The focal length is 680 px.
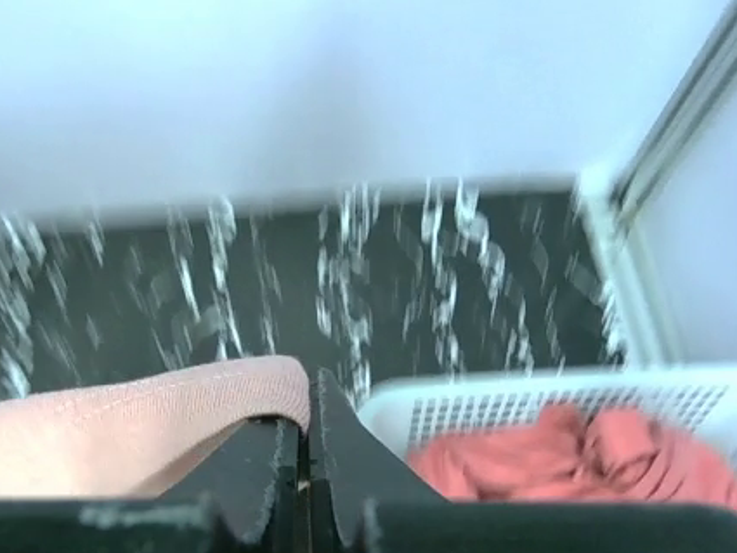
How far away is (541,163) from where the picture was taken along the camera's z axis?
72.1 centimetres

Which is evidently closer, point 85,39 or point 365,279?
point 85,39

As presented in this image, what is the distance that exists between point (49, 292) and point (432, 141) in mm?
415

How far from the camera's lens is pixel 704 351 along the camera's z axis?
26.17 inches

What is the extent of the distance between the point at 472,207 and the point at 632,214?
0.17 metres

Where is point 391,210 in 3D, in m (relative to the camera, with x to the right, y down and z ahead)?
(0.023, -0.070, 0.731)

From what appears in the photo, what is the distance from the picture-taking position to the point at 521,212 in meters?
0.74

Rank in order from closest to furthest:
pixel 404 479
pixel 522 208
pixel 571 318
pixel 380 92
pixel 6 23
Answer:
pixel 404 479
pixel 6 23
pixel 380 92
pixel 571 318
pixel 522 208

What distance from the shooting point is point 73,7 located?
46.8cm

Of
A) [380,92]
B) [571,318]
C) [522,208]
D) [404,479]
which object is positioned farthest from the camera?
[522,208]

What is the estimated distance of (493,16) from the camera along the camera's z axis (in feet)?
1.75

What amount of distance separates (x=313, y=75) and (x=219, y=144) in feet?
0.39

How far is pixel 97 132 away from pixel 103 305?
0.589 ft

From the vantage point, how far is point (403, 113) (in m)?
0.62

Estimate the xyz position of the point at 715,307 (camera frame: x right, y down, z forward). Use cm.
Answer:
(31.6, 2.9, 64.6)

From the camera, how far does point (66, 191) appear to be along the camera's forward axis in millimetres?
652

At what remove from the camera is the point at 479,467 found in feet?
1.79

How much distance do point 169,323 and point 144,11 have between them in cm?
30.1

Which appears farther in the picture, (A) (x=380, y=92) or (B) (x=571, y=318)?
(B) (x=571, y=318)

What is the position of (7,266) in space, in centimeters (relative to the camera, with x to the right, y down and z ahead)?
(-38.0, -1.1, 68.4)

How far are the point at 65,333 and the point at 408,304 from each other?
34.3cm

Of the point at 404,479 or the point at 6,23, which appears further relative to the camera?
the point at 6,23

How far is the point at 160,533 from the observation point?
0.03 m
